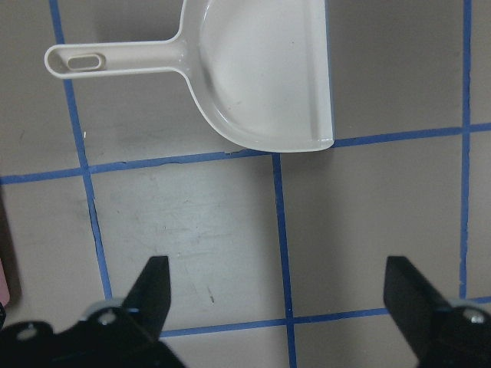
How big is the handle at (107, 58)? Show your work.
True size ≈ 14.1 cm
Edges: (44, 62), (185, 55)
Apparent size = √((185 - 44)² + (62 - 55)²) = 141 px
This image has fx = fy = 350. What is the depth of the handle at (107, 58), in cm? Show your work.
Depth = focal length × true size / apparent size = 350 × 14.1 / 141 = 35.0 cm
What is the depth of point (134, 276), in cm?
45.8
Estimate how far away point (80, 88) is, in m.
0.432
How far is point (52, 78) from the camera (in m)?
0.432
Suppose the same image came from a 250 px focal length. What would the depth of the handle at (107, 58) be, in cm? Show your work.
Depth = focal length × true size / apparent size = 250 × 14.1 / 141 = 25.0 cm
